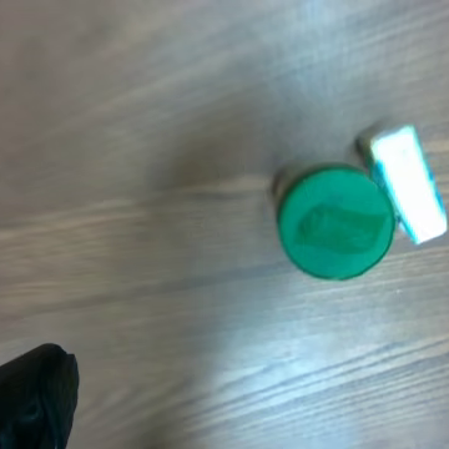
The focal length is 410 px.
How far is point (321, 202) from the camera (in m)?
0.219
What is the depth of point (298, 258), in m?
0.227
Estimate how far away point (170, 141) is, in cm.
29.2
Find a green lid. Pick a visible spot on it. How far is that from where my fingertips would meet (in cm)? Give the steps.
Where the fingertips would meet: pixel (260, 369), depth ≈ 9.5 cm
Green lid: pixel (336, 218), depth ≈ 22.1 cm
Forward = object depth - fingertip depth = 22.1 - 9.5 = 12.6 cm
Right of the fingertips ≈ 4.0 cm
Down from the fingertips ≈ -3.7 cm
Total distance = √(forward² + right² + down²) = √(12.6² + 4.0² + (-3.7)²) = 13.7 cm
